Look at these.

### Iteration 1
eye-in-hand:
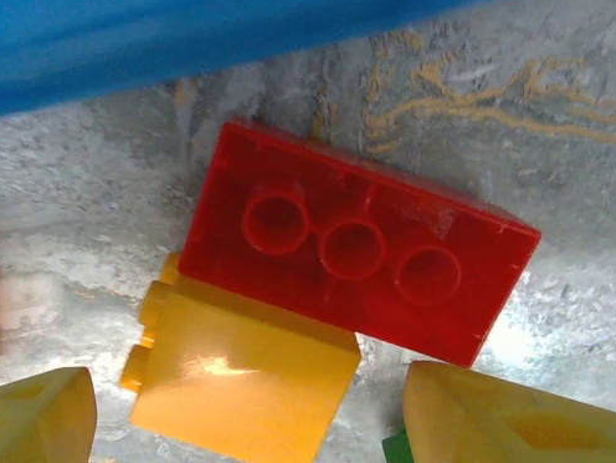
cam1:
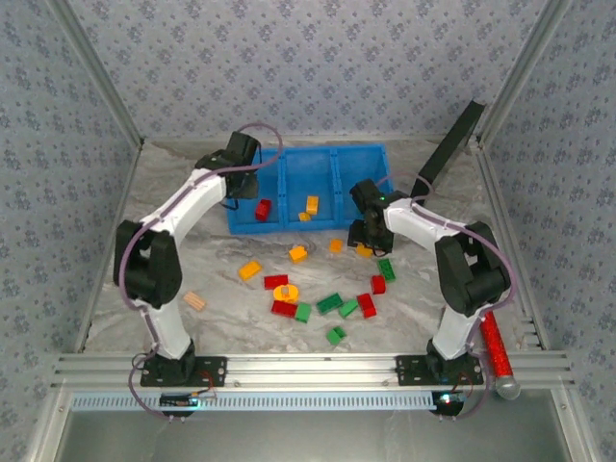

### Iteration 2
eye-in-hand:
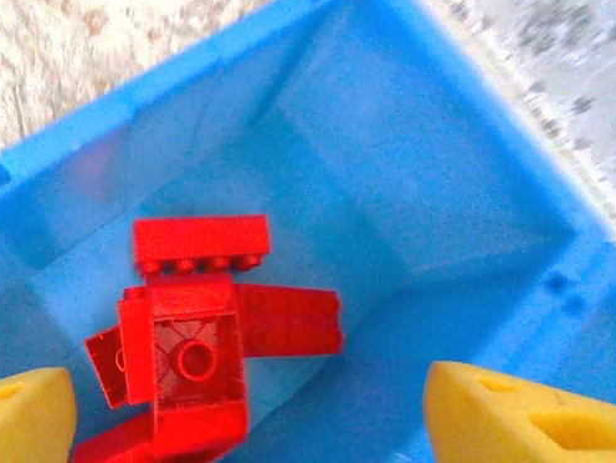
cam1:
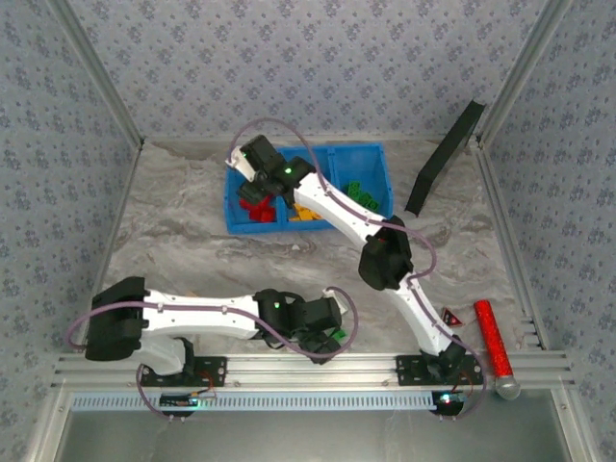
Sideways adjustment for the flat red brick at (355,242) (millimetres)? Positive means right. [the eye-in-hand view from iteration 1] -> 21
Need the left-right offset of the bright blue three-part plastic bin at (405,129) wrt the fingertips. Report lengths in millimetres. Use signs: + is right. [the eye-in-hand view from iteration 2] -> 71
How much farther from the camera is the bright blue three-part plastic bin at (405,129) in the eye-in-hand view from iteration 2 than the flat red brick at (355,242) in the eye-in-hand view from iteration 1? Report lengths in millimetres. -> 119
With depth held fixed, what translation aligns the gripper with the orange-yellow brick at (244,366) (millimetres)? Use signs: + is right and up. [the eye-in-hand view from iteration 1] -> [-1, 5]
